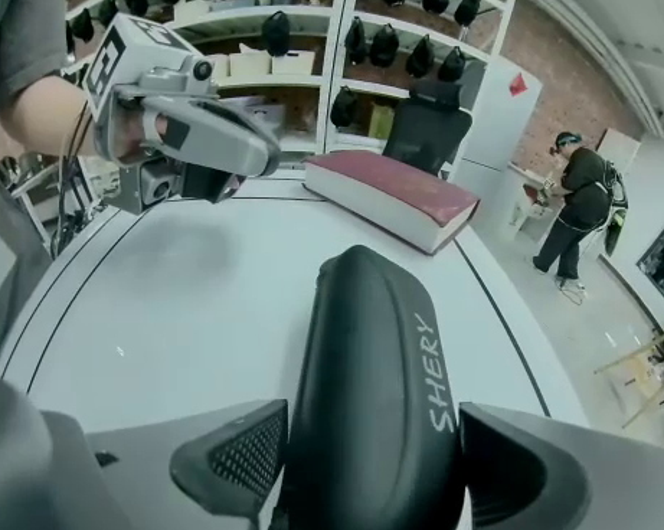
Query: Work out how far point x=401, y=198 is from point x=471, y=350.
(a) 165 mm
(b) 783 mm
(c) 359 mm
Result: (a) 165 mm
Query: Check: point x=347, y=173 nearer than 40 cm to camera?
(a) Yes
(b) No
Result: (a) Yes
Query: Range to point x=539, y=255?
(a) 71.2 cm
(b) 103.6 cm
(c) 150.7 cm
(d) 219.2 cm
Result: (c) 150.7 cm
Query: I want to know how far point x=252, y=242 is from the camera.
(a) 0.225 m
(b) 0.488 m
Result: (a) 0.225 m
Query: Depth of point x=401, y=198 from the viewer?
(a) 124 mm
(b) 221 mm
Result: (b) 221 mm
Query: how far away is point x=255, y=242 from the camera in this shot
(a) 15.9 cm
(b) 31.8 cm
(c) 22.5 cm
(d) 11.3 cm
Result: (c) 22.5 cm
